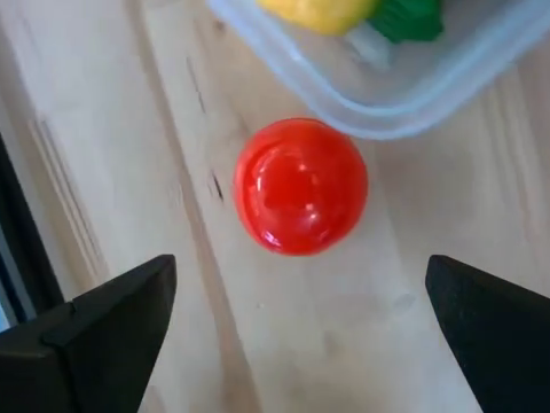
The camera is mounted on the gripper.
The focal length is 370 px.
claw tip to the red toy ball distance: 37 mm
